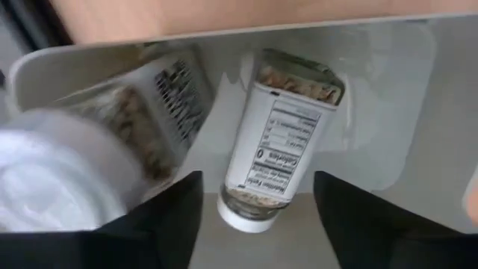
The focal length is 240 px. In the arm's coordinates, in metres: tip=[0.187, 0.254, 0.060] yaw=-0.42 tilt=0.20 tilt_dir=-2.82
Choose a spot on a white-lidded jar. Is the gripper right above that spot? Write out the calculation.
White-lidded jar: pixel (297, 89)
Spot straight below the gripper: (265, 155)
Gap right in the image ~ 0.013 m
Gap up in the image ~ 0.035 m
Image right, in the arm's axes = (cos(yaw), sin(yaw)) = (cos(-0.42), sin(-0.42)) = (0.913, -0.408)
Image up, in the arm's axes = (-sin(yaw), cos(yaw)) = (0.408, 0.913)
Move = gap right * image right + gap up * image up = 0.013 * (0.913, -0.408) + 0.035 * (0.408, 0.913) = (0.026, 0.027) m
New position = tip + move = (0.187, 0.254) + (0.026, 0.027) = (0.213, 0.281) m
Length of the move = sqrt(0.026**2 + 0.027**2) = 0.037 m
Lined up (within 0.02 m)? 0.037 >= 0.02, so no
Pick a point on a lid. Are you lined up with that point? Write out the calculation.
Lid: pixel (251, 226)
Spot straight below the gripper: (265, 155)
Gap right in the image ~ -0.007 m
Gap up in the image ~ -0.053 m
Image right, in the arm's axes = (cos(yaw), sin(yaw)) = (cos(-0.42), sin(-0.42)) = (0.913, -0.408)
Image up, in the arm's axes = (-sin(yaw), cos(yaw)) = (0.408, 0.913)
Move = gap right * image right + gap up * image up = -0.007 * (0.913, -0.408) + (-0.053) * (0.408, 0.913) = (-0.028, -0.046) m
New position = tip + move = (0.187, 0.254) + (-0.028, -0.046) = (0.159, 0.208) m
Length of the move = sqrt((-0.028)**2 + (-0.046)**2) = 0.054 m
Lined up (within 0.02 m)? 0.054 >= 0.02, so no
